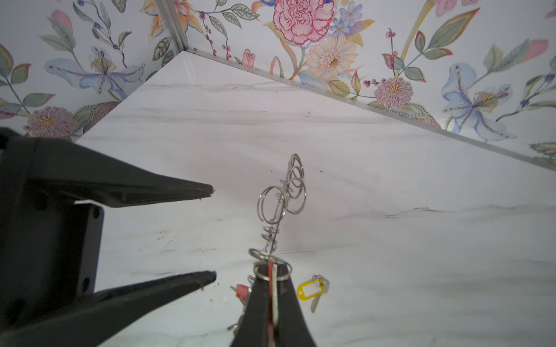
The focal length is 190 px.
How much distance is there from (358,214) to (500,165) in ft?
1.22

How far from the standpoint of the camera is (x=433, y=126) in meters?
0.54

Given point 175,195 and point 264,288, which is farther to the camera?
point 175,195

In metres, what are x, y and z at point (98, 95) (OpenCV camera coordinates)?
(-0.498, -0.187, 0.561)

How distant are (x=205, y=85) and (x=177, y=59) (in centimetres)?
18.0

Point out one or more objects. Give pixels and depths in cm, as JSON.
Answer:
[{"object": "yellow-tagged key", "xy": [311, 289], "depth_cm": 33.2}]

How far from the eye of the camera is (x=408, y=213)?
1.309 feet

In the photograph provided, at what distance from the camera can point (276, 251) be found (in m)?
0.36

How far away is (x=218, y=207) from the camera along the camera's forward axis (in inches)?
16.00

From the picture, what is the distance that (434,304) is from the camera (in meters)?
0.32

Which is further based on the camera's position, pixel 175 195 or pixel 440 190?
pixel 440 190

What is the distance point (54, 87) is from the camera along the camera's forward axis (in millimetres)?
473

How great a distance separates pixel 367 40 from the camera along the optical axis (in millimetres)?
477

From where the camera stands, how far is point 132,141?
1.615 feet

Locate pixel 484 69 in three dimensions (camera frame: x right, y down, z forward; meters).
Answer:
(0.463, -0.193, 0.421)

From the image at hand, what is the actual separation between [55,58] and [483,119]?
3.458 feet

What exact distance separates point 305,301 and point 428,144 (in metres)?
0.46

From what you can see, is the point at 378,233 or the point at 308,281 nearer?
the point at 308,281
